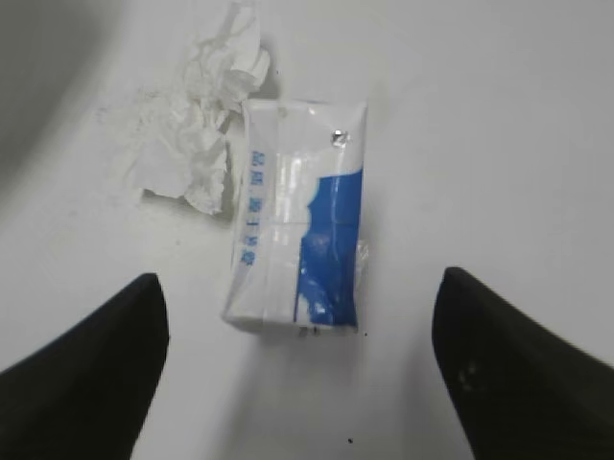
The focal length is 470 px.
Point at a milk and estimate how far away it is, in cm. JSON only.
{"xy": [296, 230], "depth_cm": 11.6}
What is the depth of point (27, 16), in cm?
23.5
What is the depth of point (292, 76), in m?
0.24
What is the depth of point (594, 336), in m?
0.22
